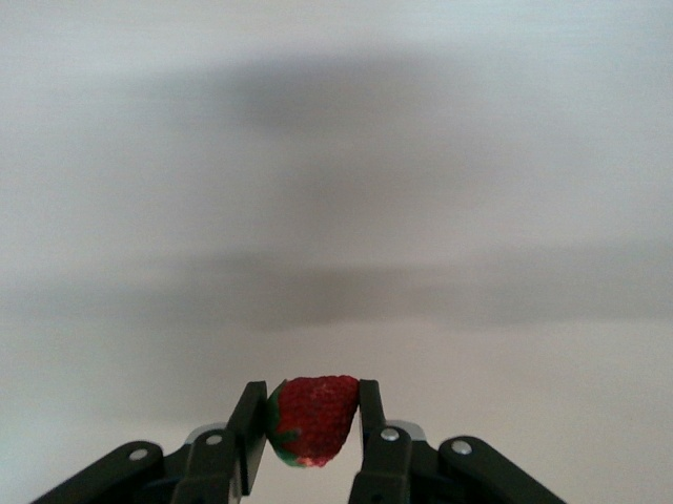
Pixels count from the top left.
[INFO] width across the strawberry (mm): 28
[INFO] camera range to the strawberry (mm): 133
